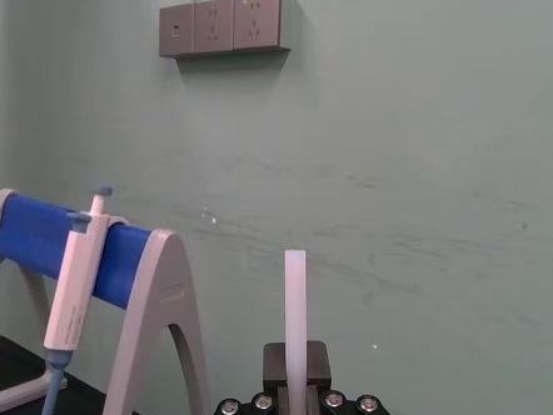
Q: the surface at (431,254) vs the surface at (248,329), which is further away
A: The farther one is the surface at (248,329).
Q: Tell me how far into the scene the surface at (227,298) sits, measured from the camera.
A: It's 0.88 meters away.
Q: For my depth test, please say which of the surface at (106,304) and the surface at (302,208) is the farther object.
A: The surface at (106,304).
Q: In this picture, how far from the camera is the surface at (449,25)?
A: 0.62 meters, roughly.
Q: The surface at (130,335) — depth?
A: The depth is 0.40 meters.
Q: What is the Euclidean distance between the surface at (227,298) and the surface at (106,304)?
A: Around 0.33 meters, point to point.
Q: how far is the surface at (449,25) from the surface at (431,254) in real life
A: 0.30 meters or so.
